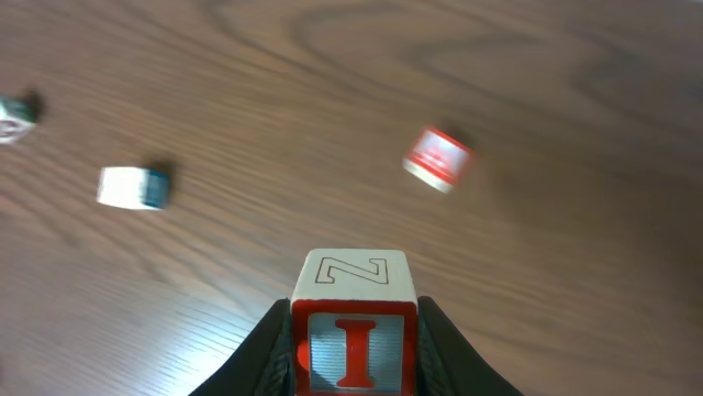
[request] What distance is the point at [155, 374] from the camera at?
[reply] Approx. 278 mm
[request] How far into the scene is the point at [62, 98], counting from the camera?
[reply] Approx. 331 mm
[request] Please compute the straight-line distance between the point at [62, 98] and the point at [153, 17].
[reply] Approx. 115 mm
[request] Give me the range from the camera to the point at [46, 134].
[reply] Approx. 326 mm
[request] what depth is the point at [26, 48] at
[reply] Approx. 346 mm
[request] What is the depth value of the point at [153, 17]?
[reply] Approx. 336 mm
[request] Estimate the distance from the camera to the point at [591, 165].
[reply] Approx. 268 mm
[request] what depth is the point at [406, 66] at
[reply] Approx. 299 mm
